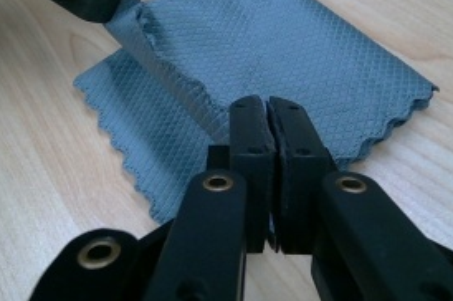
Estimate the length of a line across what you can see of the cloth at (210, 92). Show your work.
Actual size ≈ 12.2 cm
Edge pixels: (110, 132), (362, 34)
Size in pixels = √((362 - 110)² + (132 - 34)²) = 270 px
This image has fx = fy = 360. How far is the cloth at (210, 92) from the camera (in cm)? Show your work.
Depth = focal length · actual size / size in pixels = 360 · 12.2 / 270 = 16.3 cm
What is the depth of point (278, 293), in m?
0.124
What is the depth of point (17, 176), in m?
0.161
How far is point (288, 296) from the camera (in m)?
0.123
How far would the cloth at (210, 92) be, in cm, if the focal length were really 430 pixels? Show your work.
Depth = focal length · actual size / size in pixels = 430 · 12.2 / 270 = 19.4 cm
